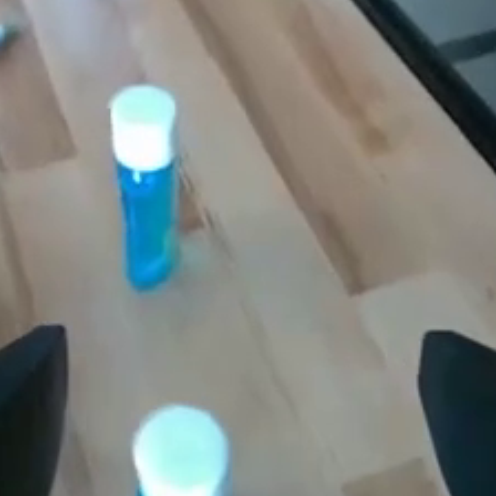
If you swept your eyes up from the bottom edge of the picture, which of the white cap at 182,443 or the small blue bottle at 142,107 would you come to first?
the white cap
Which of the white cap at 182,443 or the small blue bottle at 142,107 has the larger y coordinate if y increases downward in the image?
the white cap
